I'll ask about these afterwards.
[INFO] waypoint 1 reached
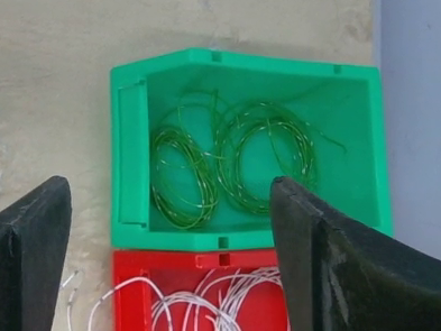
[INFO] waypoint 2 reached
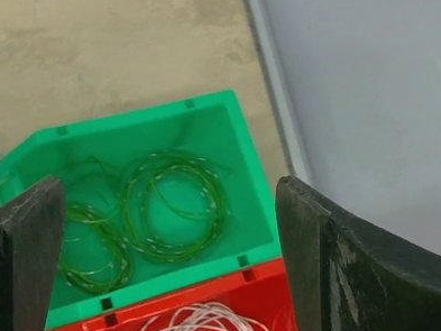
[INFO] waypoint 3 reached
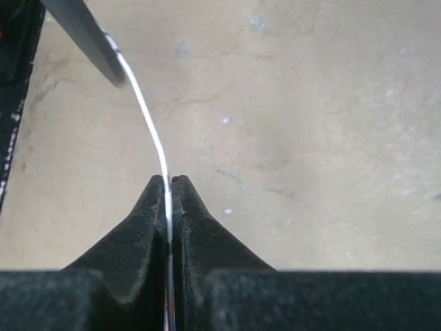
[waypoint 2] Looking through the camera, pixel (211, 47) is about 18 inches away.
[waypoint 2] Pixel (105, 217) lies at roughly 15 inches from the camera.
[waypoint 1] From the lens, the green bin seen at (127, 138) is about 12 inches away.
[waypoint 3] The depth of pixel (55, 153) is 17 inches.
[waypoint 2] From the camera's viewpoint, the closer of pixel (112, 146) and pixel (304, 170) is pixel (112, 146).
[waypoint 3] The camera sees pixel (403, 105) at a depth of 13 inches.
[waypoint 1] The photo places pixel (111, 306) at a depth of 13 inches.
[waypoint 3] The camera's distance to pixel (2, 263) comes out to 17 inches.
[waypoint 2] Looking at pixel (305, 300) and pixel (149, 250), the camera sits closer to pixel (305, 300).
